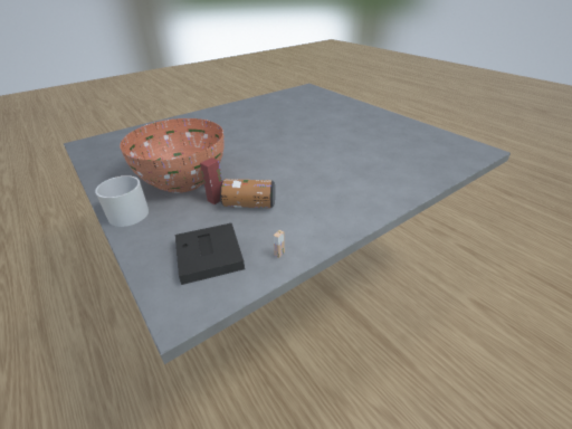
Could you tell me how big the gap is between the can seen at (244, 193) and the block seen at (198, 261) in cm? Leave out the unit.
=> 6.7
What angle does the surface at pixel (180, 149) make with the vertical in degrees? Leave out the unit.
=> 33
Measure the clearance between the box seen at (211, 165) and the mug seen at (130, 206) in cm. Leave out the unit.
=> 13.9
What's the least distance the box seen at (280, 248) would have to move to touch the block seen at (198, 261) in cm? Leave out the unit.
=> 6.4
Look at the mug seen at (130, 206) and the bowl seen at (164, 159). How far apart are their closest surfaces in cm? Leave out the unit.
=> 1.3
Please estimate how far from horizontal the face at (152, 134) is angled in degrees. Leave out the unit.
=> 81
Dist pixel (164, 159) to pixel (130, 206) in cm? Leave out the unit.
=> 25.0
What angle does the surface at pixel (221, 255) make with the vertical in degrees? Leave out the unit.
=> 90
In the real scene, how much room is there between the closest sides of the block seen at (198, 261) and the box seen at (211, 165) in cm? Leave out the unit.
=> 11.2
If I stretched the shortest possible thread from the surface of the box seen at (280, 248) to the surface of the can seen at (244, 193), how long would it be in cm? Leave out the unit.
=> 12.7
